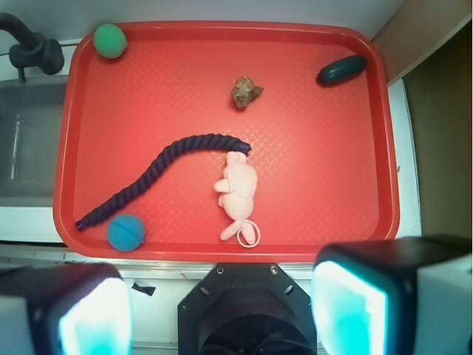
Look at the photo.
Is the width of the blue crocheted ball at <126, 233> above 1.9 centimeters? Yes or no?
yes

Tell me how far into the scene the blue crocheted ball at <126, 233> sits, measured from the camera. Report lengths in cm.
25 centimeters

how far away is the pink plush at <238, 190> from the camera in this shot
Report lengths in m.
0.27 meters

